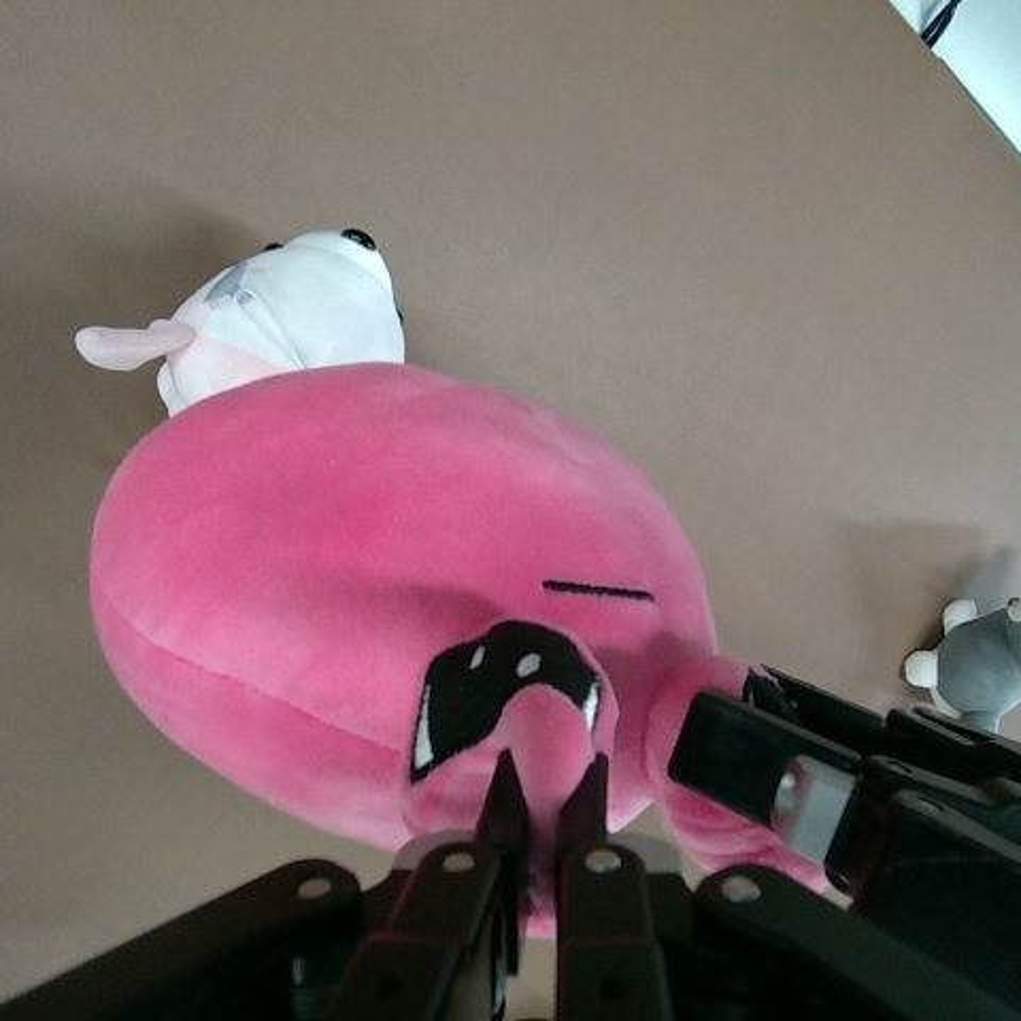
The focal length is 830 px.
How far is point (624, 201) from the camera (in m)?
0.57
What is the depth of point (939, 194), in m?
0.71
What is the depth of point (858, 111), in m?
0.64
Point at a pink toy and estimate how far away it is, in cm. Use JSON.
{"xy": [375, 575], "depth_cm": 19.2}
